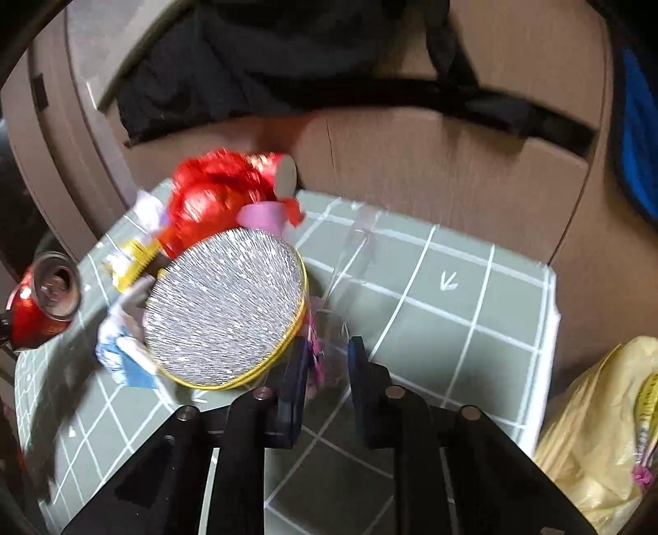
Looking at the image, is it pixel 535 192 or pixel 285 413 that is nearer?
pixel 285 413

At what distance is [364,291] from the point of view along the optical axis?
167 mm

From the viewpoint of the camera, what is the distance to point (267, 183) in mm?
213

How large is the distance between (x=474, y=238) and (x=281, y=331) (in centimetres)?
16.3

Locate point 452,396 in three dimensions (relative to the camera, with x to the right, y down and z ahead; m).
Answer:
(0.067, 0.063, 0.114)

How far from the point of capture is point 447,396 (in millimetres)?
114

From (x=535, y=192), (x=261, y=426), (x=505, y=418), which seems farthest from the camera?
(x=535, y=192)

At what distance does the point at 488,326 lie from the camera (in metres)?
0.132

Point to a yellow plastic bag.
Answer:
(596, 432)

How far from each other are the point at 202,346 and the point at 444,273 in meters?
0.155

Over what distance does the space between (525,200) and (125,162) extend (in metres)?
0.902

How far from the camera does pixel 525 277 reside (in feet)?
0.465

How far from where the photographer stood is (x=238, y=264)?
14.0cm

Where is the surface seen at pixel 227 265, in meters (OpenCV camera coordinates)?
(-0.060, -0.008, 0.141)

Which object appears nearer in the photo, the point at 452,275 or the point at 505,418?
the point at 505,418

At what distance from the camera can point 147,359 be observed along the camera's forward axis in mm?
118

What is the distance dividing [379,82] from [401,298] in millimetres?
156

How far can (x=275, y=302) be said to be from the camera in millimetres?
124
